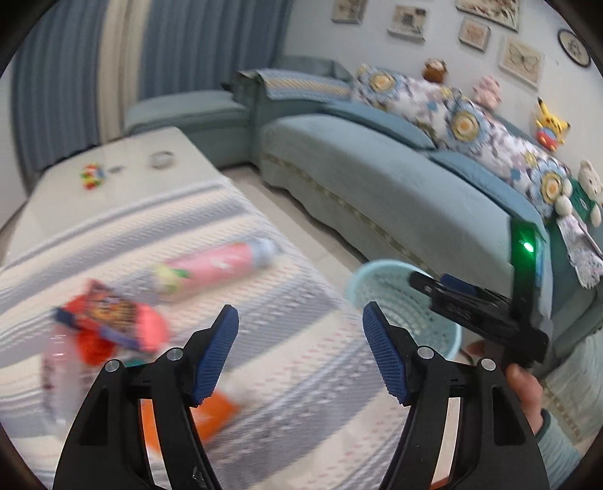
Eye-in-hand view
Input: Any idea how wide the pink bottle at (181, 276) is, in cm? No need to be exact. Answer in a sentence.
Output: Width-wise, the pink bottle at (181, 276) comes in at 4 cm.
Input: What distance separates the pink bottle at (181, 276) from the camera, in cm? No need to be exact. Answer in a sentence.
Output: From the lens, the pink bottle at (181, 276) is about 25 cm away.
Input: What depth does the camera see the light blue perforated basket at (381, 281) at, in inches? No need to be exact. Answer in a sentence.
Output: In this image, the depth of the light blue perforated basket at (381, 281) is roughly 21 in.
